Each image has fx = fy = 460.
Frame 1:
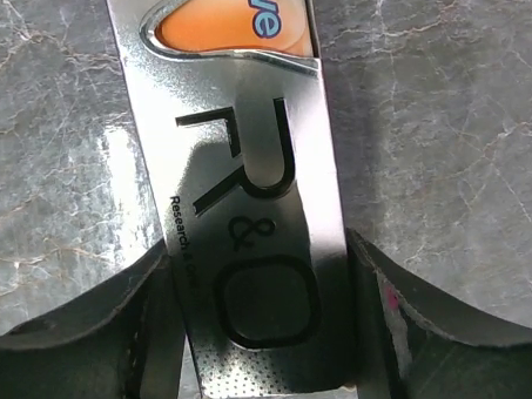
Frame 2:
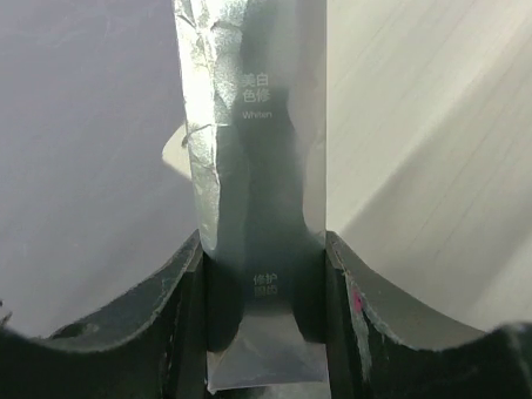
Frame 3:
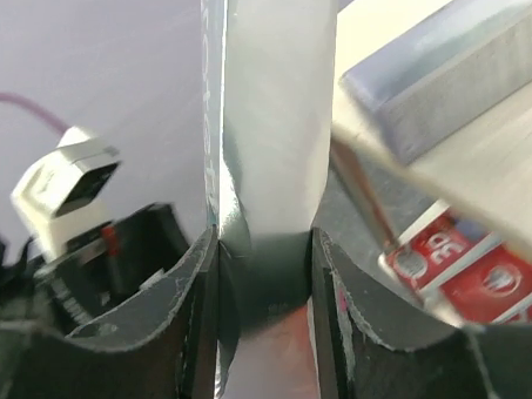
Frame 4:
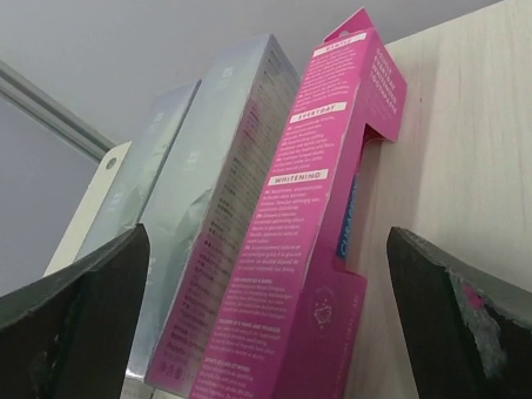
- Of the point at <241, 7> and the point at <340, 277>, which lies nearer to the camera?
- the point at <340, 277>
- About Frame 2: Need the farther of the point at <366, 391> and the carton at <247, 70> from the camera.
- the carton at <247, 70>
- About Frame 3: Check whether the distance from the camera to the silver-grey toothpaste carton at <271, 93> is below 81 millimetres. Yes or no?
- no
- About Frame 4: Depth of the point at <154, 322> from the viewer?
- roughly 162 millimetres
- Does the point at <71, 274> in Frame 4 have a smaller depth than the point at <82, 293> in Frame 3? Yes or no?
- yes
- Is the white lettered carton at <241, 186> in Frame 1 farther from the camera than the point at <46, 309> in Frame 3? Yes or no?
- no
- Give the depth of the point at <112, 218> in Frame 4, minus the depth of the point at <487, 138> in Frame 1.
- 66 millimetres
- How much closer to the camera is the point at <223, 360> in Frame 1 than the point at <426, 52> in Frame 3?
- 86 millimetres
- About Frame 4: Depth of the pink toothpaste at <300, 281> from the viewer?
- roughly 140 millimetres
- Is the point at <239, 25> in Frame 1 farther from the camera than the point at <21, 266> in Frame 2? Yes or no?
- no
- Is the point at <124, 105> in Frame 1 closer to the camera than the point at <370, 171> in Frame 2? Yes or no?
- yes
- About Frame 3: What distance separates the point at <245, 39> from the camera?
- roughly 113 millimetres
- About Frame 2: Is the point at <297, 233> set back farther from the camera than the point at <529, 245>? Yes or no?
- no
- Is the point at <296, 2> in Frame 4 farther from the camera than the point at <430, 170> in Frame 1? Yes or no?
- yes
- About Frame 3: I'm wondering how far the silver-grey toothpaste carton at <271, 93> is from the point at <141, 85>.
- roughly 571 millimetres
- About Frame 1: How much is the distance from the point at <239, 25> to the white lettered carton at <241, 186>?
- roughly 38 millimetres
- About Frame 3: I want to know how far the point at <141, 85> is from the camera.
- roughly 644 millimetres
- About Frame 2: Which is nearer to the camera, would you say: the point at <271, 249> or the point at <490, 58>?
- the point at <271, 249>
